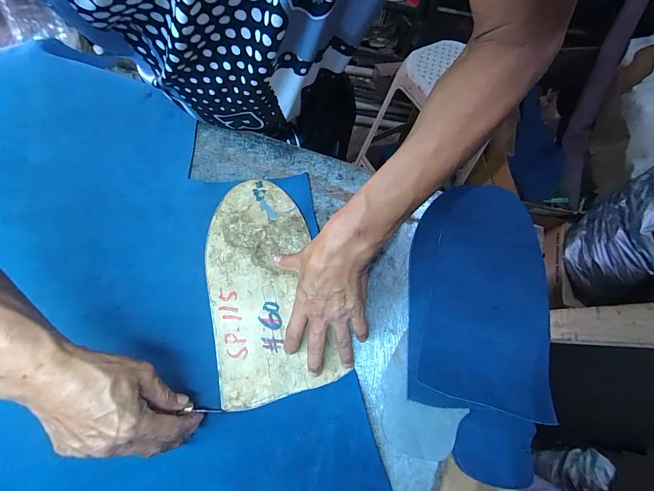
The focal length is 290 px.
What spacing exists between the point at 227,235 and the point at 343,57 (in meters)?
0.259

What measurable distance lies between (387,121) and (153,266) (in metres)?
1.365

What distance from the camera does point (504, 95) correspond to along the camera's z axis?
0.238 meters

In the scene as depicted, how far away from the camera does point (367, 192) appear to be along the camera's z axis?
0.885 ft

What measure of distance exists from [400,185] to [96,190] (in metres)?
0.422

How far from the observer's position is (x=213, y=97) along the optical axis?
335 mm

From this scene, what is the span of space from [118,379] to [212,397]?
0.380 ft

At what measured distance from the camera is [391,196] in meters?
0.266

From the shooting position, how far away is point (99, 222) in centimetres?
40.0

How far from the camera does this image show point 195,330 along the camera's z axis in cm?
36.2

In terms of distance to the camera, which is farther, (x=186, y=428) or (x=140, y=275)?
(x=140, y=275)

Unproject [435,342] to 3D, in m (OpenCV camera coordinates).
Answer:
(0.137, 0.122, 0.367)

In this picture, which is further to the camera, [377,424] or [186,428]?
[377,424]

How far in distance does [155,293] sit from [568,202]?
1456mm

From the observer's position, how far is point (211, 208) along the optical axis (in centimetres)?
40.5

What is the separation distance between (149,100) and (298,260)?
1.136 ft

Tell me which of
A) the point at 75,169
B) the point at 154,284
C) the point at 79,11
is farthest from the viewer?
the point at 75,169

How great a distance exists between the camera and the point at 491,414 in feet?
1.083

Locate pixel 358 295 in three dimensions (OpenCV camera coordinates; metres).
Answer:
(0.032, 0.052, 0.302)

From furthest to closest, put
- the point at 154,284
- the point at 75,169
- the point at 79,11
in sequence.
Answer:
the point at 75,169 > the point at 154,284 > the point at 79,11

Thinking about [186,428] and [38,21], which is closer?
[186,428]

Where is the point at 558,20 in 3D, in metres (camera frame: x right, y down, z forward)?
(0.177, -0.172, 0.223)

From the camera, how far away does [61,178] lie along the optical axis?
1.351 ft
